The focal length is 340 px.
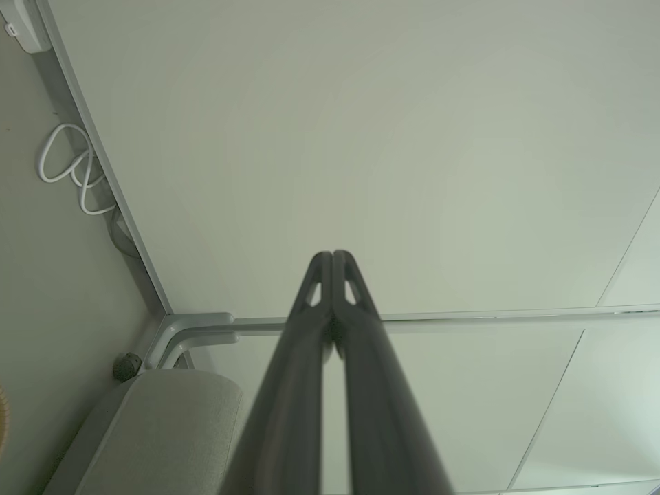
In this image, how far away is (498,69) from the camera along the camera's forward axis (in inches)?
22.86

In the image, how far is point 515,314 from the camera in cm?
90.6

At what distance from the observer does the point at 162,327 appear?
0.924 m

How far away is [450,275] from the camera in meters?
0.846

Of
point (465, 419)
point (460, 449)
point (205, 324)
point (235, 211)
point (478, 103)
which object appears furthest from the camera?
point (460, 449)

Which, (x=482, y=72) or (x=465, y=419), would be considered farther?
(x=465, y=419)

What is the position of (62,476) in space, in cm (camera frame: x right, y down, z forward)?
(-44.5, 38.2, 55.5)

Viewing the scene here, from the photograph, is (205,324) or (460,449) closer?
(205,324)

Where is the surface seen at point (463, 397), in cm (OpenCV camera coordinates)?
(44.3, 49.7, 110.7)

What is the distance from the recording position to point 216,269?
2.807ft

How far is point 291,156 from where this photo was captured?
68.4 centimetres

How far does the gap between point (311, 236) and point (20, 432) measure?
0.632 metres

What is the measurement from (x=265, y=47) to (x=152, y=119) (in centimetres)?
26.4

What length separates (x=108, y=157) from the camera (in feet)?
2.274

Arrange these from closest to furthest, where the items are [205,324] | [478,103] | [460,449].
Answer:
[478,103] → [205,324] → [460,449]

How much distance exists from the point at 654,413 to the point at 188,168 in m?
1.706

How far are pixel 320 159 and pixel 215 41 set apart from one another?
0.277 metres

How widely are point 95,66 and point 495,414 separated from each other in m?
1.472

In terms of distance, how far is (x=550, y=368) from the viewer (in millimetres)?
1017

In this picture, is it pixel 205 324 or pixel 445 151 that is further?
pixel 205 324

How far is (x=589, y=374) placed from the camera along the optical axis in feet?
3.314

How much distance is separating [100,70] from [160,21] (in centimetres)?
15.2

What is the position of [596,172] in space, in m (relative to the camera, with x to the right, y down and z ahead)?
(0.569, -0.161, 0.679)
